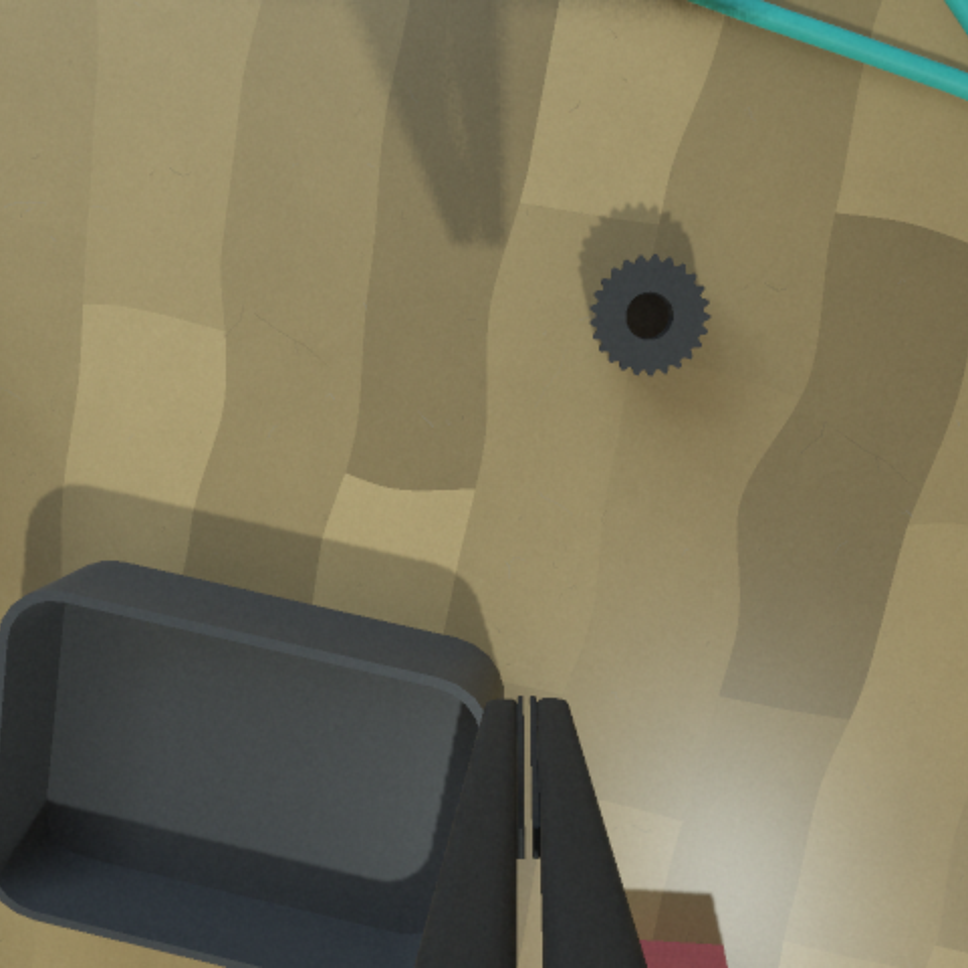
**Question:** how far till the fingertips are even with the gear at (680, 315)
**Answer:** 8.9 cm

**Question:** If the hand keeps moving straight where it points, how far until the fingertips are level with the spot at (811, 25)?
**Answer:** 10.9 cm

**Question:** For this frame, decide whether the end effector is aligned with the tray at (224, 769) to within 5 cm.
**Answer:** No

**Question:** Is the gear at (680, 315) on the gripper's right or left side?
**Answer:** Right

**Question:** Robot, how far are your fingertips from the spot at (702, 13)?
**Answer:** 16.9 cm

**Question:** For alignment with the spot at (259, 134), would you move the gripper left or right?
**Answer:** Left

